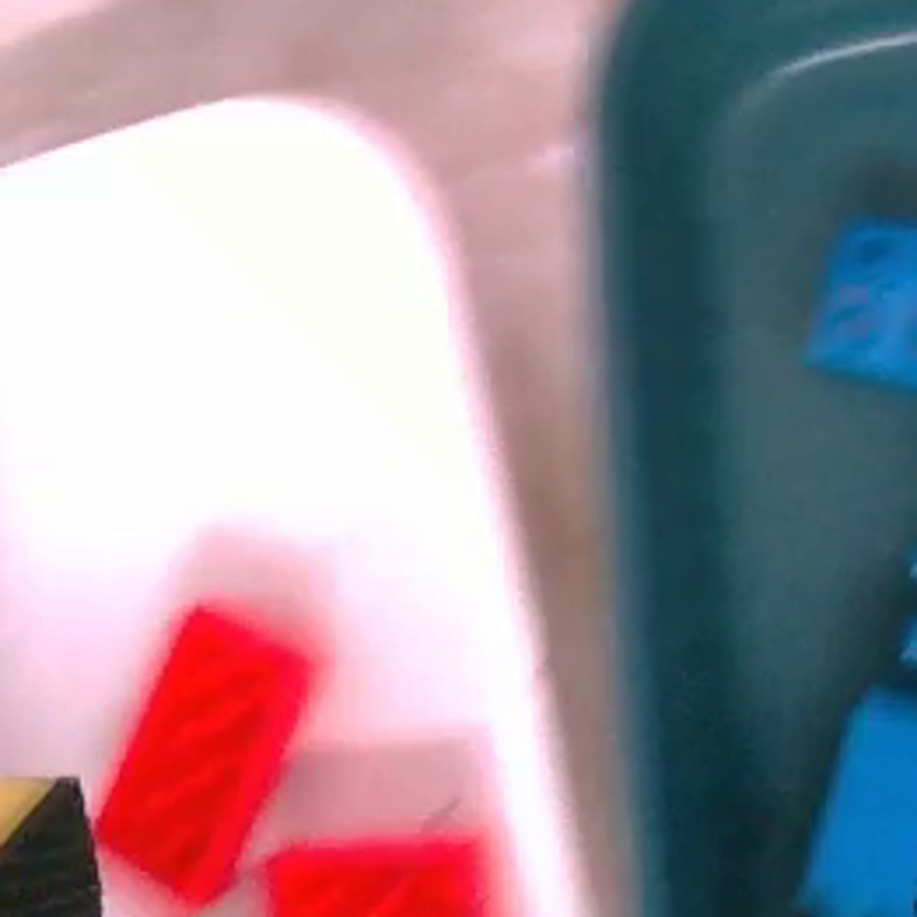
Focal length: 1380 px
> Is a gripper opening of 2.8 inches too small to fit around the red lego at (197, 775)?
No
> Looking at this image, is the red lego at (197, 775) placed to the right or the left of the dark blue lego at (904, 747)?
left
